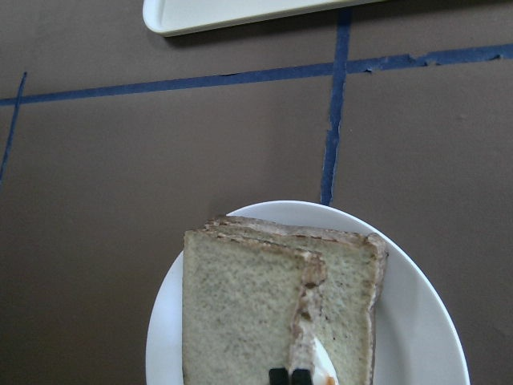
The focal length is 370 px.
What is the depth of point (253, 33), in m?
0.32
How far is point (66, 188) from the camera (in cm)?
38.3
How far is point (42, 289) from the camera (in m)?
0.37
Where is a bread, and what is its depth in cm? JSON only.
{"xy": [271, 248], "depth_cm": 18.5}
